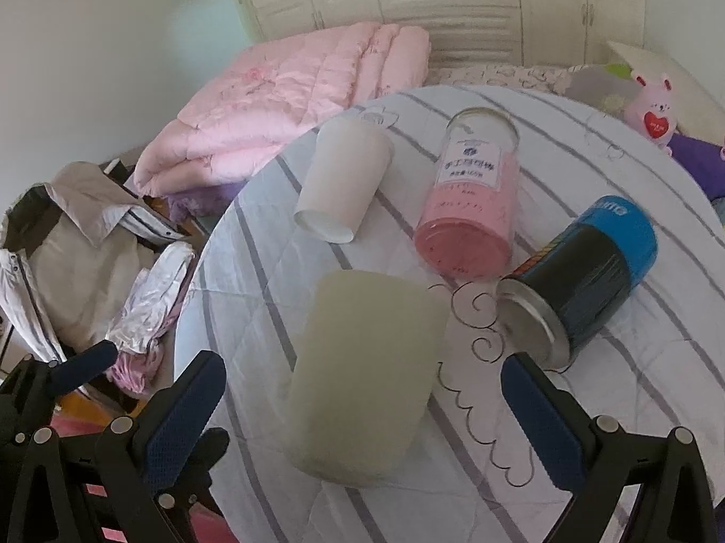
Imagine showing someone this image flipped left-to-right; which object would they see farther left, the pink jar or the white cup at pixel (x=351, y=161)?

the pink jar

Sweeping the gripper from the image's left edge toward its right edge, which object does it meet first, the pink jar or the white cup?

the white cup

